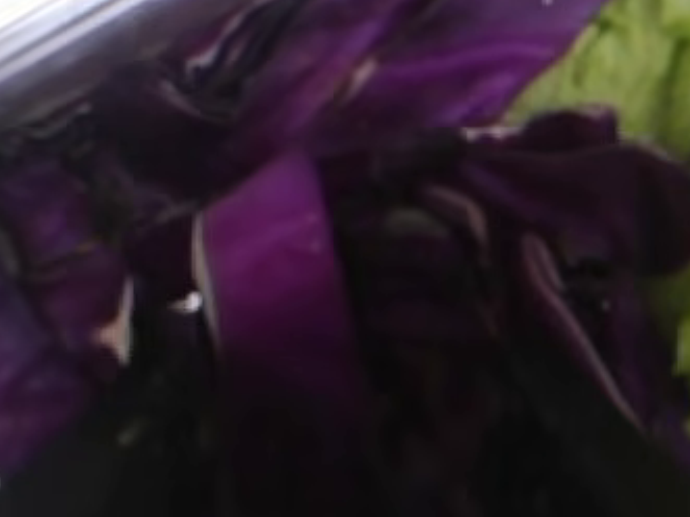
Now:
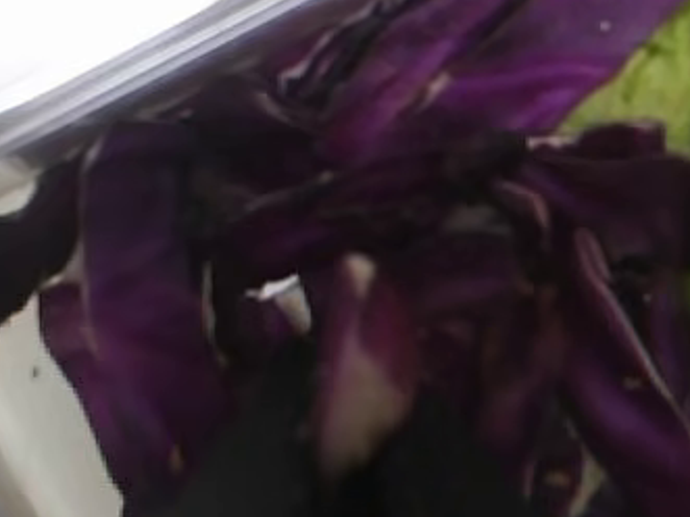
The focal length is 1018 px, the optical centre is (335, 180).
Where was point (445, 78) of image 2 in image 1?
[371, 64]
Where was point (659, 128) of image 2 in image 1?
[611, 115]
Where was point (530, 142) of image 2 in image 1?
[469, 135]
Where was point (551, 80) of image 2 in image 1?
[489, 64]
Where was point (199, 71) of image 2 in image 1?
[88, 62]
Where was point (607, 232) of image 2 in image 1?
[557, 234]
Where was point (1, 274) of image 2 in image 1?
out of view
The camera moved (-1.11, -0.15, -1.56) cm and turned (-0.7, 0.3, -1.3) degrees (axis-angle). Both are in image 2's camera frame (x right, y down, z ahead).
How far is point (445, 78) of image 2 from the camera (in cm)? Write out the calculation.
Same point in image 1: (371, 64)
Lens distortion: small
Without the rotation = (371, 64) rotated by (0.7, -0.3, 1.3) degrees = (368, 52)
Parallax in x = 368 - 445 = -77 px
Pixels from centre = 368 - 335 = 33 px
Depth = (focal length * move right - pixels from centre * move ahead) / parallax = (1018 * (-1.11) - 33 * (-1.56)) / (-77) = (-1129.98 - (-51.48)) / (-77) = -1078.5 / (-77) = 14.0 cm
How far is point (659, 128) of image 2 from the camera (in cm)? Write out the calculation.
Same point in image 1: (611, 115)
Lens distortion: small
Without the rotation = (611, 115) rotated by (0.7, -0.3, 1.3) degrees = (607, 109)
Parallax in x = 607 - 659 = -52 px
Pixels from centre = 607 - 335 = 272 px
Depth = (focal length * move right - pixels from centre * move ahead) / parallax = (1018 * (-1.11) - 272 * (-1.56)) / (-52) = (-1129.98 - (-424.32)) / (-52) = -705.66 / (-52) = 13.6 cm
